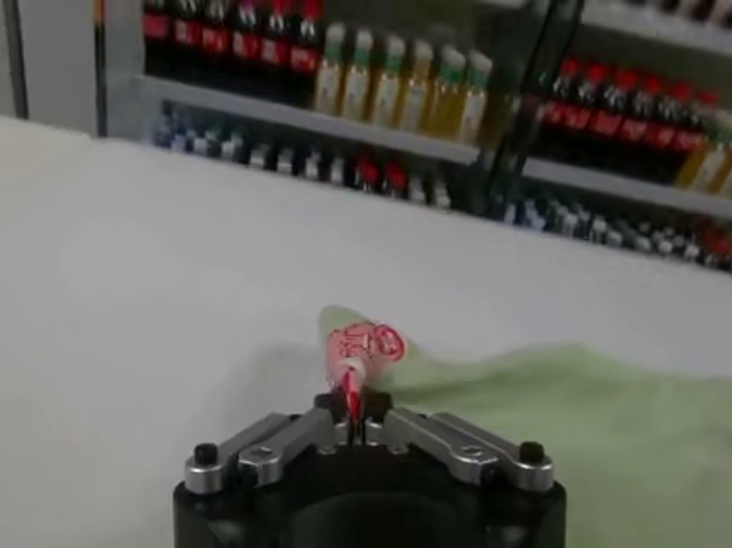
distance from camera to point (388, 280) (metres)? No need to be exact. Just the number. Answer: 0.42
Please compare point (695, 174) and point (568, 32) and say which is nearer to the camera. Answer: point (568, 32)
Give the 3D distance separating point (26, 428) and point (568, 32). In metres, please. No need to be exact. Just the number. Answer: 1.19
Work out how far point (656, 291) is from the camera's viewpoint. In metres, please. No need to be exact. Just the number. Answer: 0.54
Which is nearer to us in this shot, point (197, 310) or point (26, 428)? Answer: point (26, 428)
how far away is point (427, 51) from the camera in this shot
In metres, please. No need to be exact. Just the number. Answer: 1.21
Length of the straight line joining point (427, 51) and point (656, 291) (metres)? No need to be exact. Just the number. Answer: 0.88
